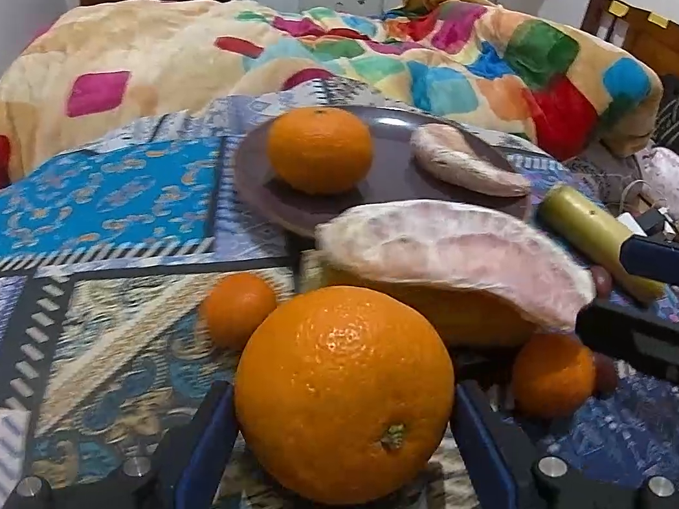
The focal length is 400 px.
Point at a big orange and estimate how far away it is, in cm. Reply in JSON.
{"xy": [345, 393], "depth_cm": 9.2}
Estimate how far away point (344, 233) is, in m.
0.152
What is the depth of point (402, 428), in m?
0.096
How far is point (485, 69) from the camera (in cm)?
66.1
